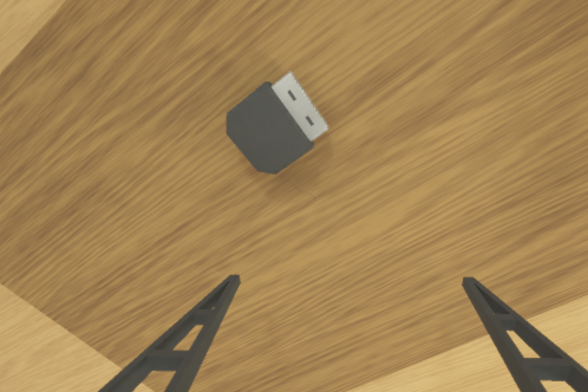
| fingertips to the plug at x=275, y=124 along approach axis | 1.5cm |
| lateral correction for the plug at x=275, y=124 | left by 3.2cm |
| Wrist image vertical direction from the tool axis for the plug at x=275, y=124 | up |
